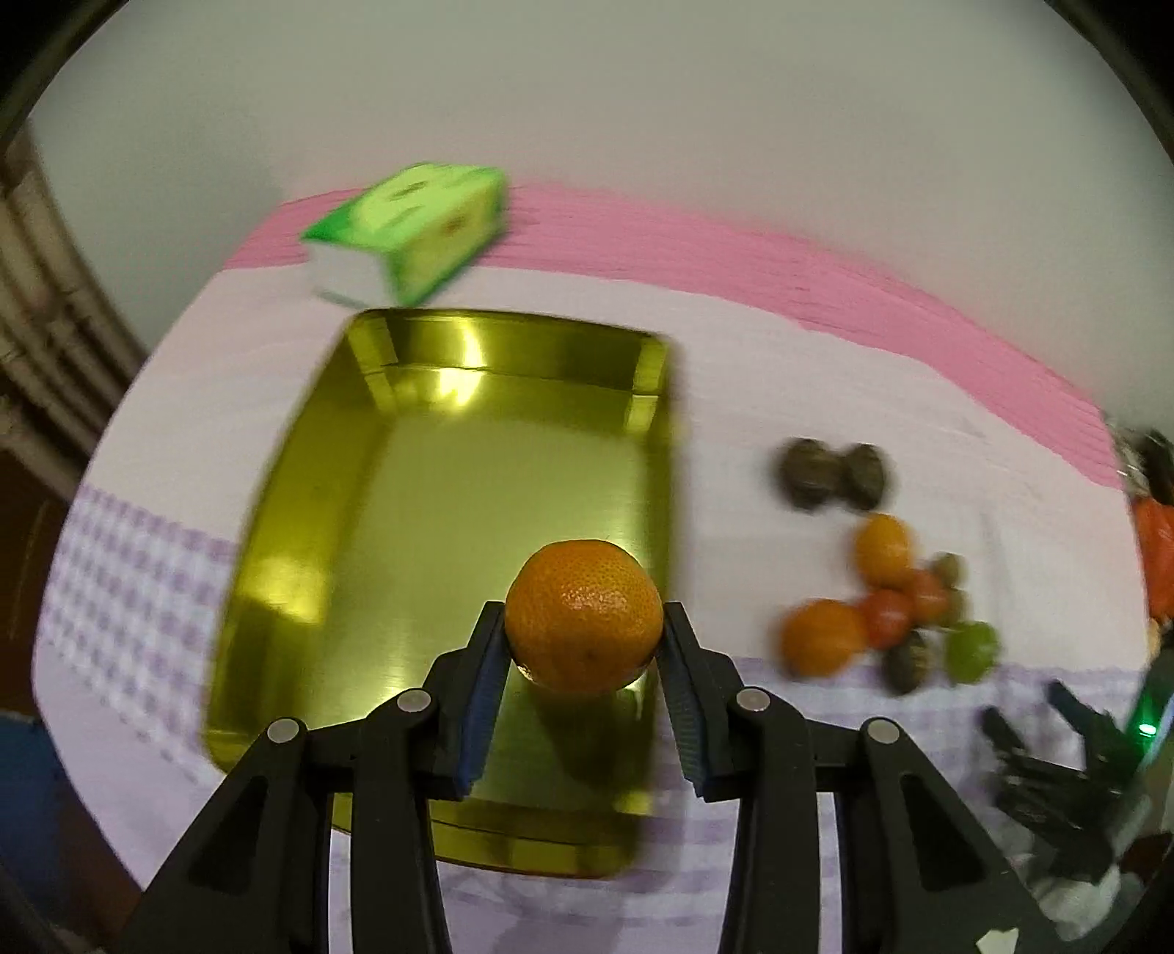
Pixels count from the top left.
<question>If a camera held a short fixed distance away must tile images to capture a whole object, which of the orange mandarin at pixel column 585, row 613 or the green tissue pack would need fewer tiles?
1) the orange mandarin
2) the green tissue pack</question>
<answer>1</answer>
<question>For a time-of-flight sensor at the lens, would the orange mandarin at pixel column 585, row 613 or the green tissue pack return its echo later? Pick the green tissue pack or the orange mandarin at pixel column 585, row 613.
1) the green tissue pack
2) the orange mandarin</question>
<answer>1</answer>
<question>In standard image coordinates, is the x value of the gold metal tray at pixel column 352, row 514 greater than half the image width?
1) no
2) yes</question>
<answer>1</answer>
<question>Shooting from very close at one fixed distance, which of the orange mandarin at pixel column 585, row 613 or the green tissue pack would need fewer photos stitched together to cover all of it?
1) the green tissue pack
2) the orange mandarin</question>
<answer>2</answer>
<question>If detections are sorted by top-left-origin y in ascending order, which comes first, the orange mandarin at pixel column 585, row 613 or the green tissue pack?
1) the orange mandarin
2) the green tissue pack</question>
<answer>2</answer>
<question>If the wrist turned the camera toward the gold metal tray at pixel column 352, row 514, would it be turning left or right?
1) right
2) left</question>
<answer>2</answer>
